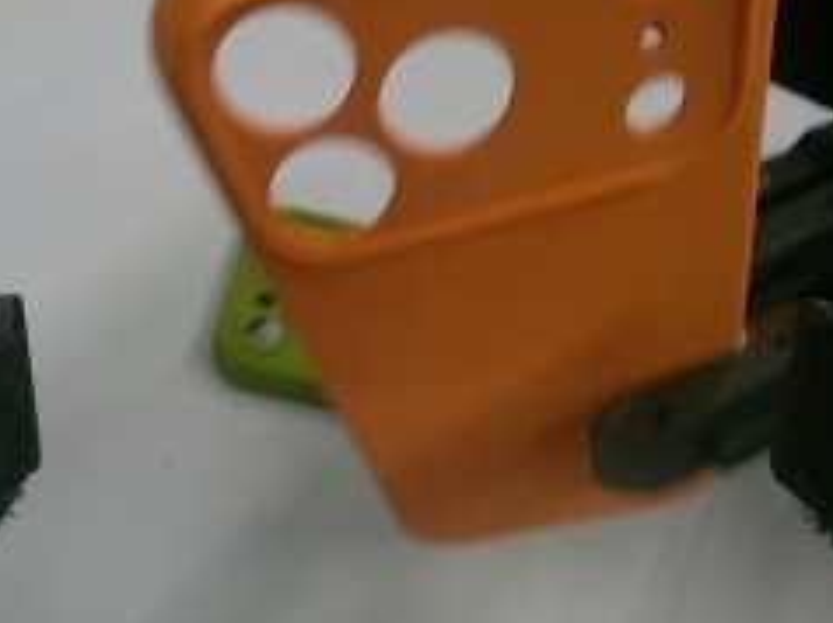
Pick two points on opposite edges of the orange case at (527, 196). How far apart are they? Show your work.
Actual span ≈ 7.8 cm
Endpoints: (229, 196), (754, 196)
Span in the image = 754 − 229 = 525 px
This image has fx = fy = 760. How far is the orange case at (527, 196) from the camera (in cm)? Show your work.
Depth = focal length × actual span ÷ span in the image = 760 × 7.8 ÷ 525 = 11.3 cm
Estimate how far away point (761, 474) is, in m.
0.261
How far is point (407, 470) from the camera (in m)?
0.147
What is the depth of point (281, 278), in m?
0.116
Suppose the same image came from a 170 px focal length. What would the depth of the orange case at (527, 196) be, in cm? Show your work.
Depth = focal length × actual span ÷ span in the image = 170 × 7.8 ÷ 525 = 2.5 cm
